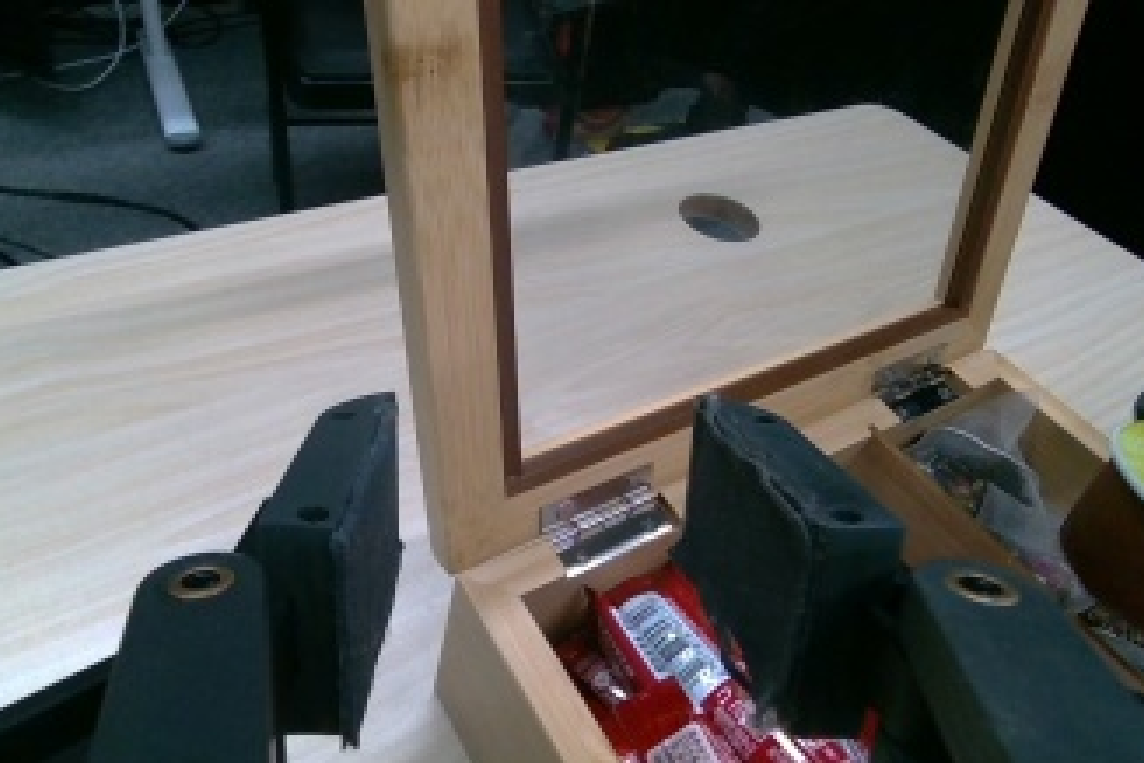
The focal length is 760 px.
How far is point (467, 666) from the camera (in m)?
0.21
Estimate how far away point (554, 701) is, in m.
0.17
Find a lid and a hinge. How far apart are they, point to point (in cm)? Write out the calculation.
Lid: at (746, 260), depth ≈ 21.4 cm
Hinge: at (613, 516), depth ≈ 21.1 cm
Offset in the image plane ≈ 8.1 cm
Depth offset = 21.4 − 21.1 = 0.3 cm
Total distance = √(offset in the image plane² + depth offset²) = √(8.1² + 0.3²) = 8.1 cm
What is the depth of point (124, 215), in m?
1.38
